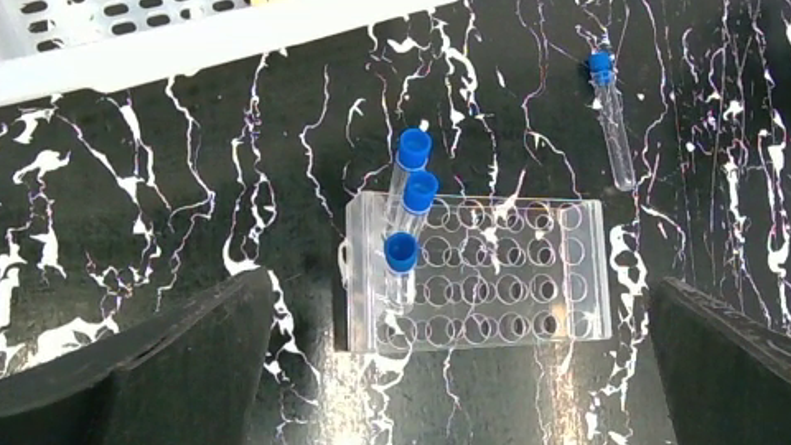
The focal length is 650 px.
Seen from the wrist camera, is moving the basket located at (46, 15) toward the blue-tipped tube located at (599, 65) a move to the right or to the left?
right

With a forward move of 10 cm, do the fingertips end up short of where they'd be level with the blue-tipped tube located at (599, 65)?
Yes

